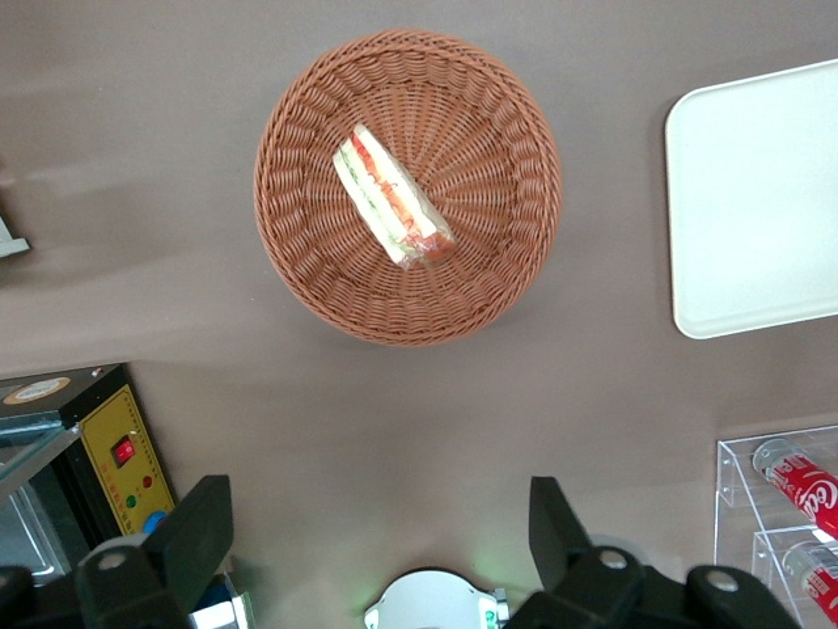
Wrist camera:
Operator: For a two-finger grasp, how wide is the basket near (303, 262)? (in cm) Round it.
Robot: 29
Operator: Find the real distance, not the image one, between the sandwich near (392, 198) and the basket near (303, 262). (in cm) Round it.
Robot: 14
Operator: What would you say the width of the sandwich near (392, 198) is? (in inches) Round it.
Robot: 2
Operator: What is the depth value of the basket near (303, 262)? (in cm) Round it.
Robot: 53
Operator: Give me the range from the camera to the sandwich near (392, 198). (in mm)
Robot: 443
